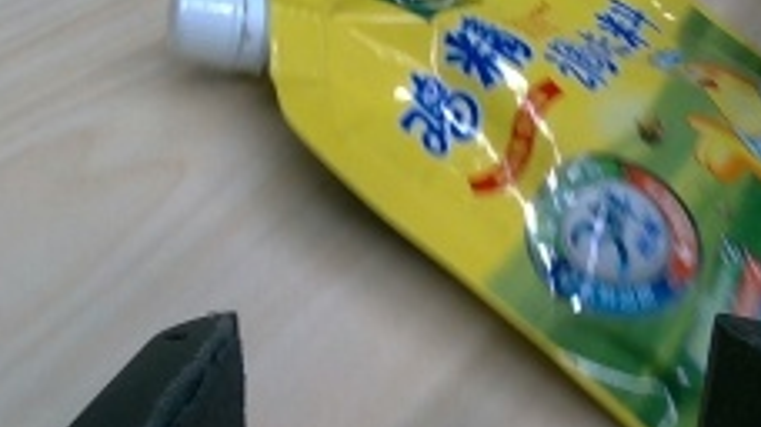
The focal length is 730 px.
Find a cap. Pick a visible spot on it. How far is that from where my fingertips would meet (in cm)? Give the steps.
Where the fingertips would meet: pixel (472, 365), depth ≈ 11.4 cm
Cap: pixel (215, 38), depth ≈ 17.9 cm
Forward = object depth - fingertip depth = 17.9 - 11.4 = 6.5 cm
Right of the fingertips ≈ -5.8 cm
Down from the fingertips ≈ -7.7 cm
Total distance = √(forward² + right² + down²) = √(6.5² + (-5.8)² + (-7.7)²) = 11.6 cm
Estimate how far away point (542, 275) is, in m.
0.166
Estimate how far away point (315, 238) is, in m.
0.176
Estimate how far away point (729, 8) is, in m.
0.265
